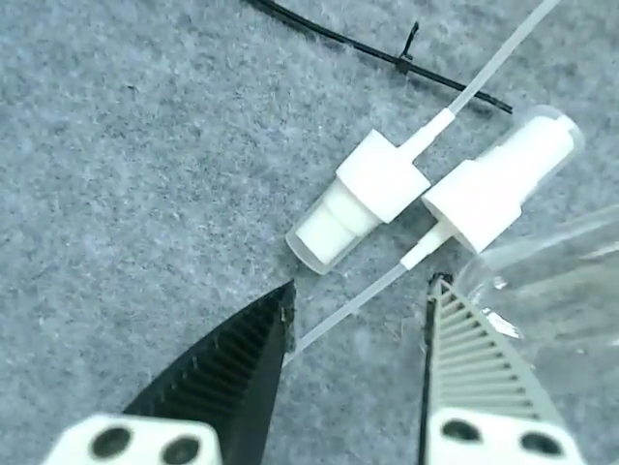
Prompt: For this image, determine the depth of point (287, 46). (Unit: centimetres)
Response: It's 13.5 centimetres away.

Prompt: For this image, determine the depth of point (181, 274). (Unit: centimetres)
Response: It's 15.0 centimetres away.

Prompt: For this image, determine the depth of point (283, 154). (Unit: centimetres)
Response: It's 14.0 centimetres away.

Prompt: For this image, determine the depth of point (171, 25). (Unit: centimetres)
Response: It's 13.6 centimetres away.

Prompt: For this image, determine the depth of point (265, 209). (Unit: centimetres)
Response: It's 14.4 centimetres away.

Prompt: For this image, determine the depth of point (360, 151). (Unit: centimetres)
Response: It's 12.4 centimetres away.

